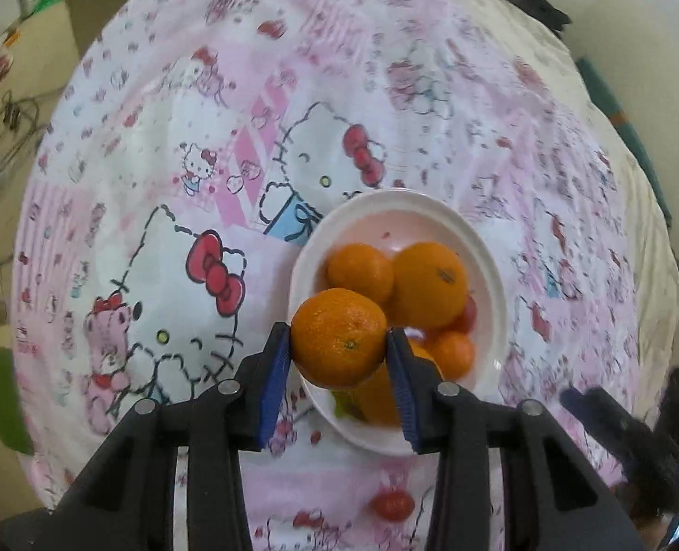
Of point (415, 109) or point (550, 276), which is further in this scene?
point (550, 276)

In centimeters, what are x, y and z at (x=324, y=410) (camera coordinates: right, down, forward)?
(-0.9, 7.9, 15.7)

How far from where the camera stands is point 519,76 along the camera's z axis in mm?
440

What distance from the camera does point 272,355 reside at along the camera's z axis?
94mm

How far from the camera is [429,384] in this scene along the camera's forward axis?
8.2 centimetres

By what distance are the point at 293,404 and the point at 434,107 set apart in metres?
0.31

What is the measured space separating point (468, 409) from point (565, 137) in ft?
2.18

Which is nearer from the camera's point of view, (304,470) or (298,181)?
(304,470)

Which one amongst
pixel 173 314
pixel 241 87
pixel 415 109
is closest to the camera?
pixel 173 314

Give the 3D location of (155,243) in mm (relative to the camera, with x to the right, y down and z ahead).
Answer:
(-99, -16, 133)

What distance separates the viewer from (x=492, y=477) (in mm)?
209

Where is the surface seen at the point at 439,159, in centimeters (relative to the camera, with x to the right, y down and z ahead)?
(9.8, -11.1, 25.2)

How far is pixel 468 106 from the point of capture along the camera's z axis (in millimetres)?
318

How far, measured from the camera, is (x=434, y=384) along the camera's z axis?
8.1 cm

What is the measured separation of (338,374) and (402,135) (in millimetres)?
231

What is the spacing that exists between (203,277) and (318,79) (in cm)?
20.8

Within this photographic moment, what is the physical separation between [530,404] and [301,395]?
137mm

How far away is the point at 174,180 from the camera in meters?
0.14

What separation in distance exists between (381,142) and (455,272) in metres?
0.14

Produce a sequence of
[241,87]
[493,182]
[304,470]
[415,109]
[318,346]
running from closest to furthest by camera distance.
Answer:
[318,346] → [304,470] → [241,87] → [415,109] → [493,182]

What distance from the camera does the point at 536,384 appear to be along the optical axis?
24.2cm

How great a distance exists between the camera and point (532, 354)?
0.25 metres

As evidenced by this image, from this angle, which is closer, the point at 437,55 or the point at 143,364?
the point at 143,364
